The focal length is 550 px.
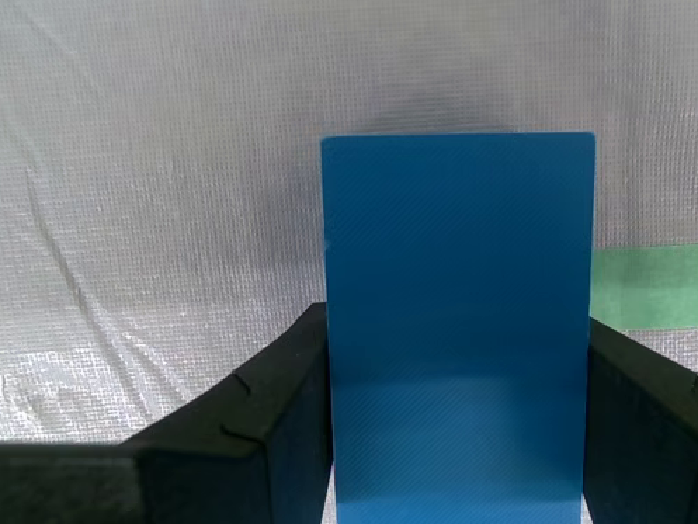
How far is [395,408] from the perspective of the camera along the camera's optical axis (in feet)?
0.274

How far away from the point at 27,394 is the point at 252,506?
0.092m

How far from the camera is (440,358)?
0.267ft

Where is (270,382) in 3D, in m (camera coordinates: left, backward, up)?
(0.010, -0.073, -0.015)

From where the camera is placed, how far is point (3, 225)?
11.8cm

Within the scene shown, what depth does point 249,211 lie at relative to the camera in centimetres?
11.5

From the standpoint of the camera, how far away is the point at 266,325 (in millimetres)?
120

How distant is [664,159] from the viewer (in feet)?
0.358

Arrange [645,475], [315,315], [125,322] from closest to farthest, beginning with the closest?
[645,475]
[315,315]
[125,322]

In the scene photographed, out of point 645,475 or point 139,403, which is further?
point 139,403

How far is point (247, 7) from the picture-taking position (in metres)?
0.107

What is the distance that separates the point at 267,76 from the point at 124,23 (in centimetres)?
2.9

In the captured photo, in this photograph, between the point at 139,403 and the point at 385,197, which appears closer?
the point at 385,197

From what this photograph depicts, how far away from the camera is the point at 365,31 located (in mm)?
106

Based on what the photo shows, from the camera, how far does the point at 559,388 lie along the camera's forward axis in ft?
0.267

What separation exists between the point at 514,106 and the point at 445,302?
0.167 ft

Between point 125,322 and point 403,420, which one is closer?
point 403,420

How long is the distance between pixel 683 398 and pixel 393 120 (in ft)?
0.235

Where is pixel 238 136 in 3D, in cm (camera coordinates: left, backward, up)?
(2.2, -11.2, 2.5)

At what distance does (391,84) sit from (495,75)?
0.83 inches

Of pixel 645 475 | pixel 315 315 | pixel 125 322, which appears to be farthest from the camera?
pixel 125 322

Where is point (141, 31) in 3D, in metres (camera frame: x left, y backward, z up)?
(0.041, -0.109, 0.045)

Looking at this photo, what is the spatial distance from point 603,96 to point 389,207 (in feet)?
0.199
